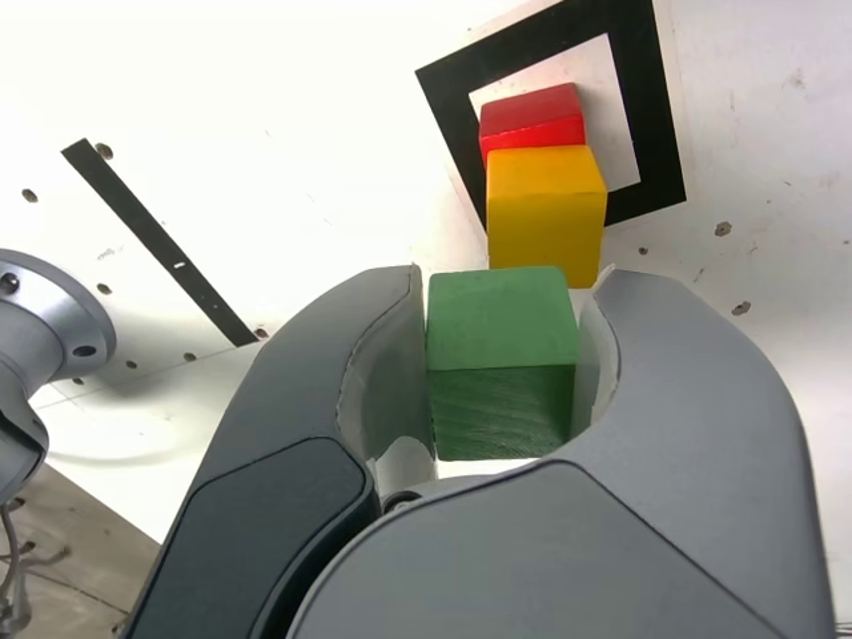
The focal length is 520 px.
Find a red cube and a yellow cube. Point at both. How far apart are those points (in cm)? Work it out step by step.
Red cube: at (539, 119), depth ≈ 20.3 cm
Yellow cube: at (546, 189), depth ≈ 17.5 cm
Offset in the image plane ≈ 3.5 cm
Depth offset = 20.3 - 17.5 = 2.8 cm
Straight-line distance = sqrt(offset in the image plane^2 + depth offset^2) = sqrt(3.5^2 + 2.8^2) = 4.5 cm
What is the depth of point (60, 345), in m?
0.338
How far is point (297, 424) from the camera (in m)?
0.078
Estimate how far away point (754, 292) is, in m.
0.279
